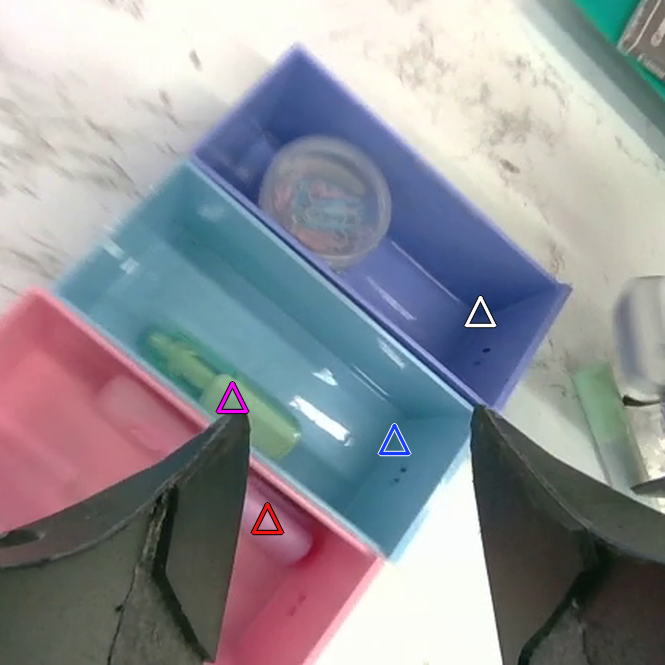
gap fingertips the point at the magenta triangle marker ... 14.4 cm
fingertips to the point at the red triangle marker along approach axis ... 3.4 cm
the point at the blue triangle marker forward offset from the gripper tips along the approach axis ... 8.6 cm
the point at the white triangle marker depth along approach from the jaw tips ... 15.2 cm
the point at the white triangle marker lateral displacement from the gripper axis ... 6.7 cm right
